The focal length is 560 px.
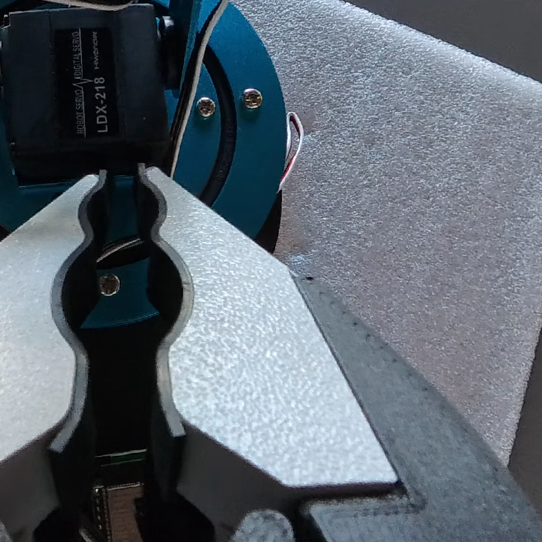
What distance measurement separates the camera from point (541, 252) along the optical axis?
0.281 meters

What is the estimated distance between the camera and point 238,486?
7.0 cm

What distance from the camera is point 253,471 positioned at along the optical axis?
0.070 metres

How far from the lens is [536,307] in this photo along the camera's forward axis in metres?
0.276

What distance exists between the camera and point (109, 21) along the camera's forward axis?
134 millimetres

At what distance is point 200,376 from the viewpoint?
0.080 m

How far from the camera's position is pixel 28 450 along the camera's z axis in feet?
0.213

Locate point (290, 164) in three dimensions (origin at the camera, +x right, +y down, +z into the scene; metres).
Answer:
(0.005, -0.045, 0.240)

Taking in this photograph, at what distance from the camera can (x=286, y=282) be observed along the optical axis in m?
0.100

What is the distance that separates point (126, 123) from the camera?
0.131 m
